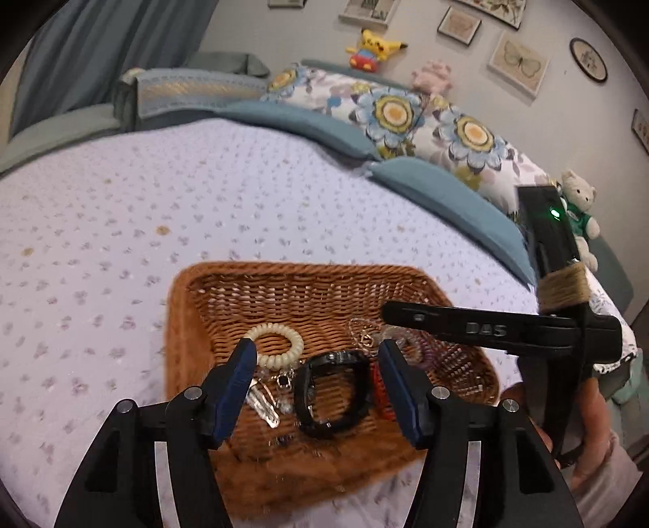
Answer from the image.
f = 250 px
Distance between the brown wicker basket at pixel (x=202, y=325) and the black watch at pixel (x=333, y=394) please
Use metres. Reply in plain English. In the real scene, the brown wicker basket at pixel (x=202, y=325) and the black watch at pixel (x=333, y=394) are separated by 0.12 metres, point to point.
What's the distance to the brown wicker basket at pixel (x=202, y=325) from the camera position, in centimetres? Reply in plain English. The depth of the brown wicker basket at pixel (x=202, y=325) is 20 centimetres.
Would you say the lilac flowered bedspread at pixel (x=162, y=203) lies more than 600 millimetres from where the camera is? No.
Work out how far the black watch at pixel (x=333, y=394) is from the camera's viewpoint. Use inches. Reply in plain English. In this image, the depth of the black watch at pixel (x=333, y=394) is roughly 8 inches.
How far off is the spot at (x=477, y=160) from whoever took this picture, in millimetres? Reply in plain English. In this image, the depth of the spot at (x=477, y=160) is roughly 704 millimetres.
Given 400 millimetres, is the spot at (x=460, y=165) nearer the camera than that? No.
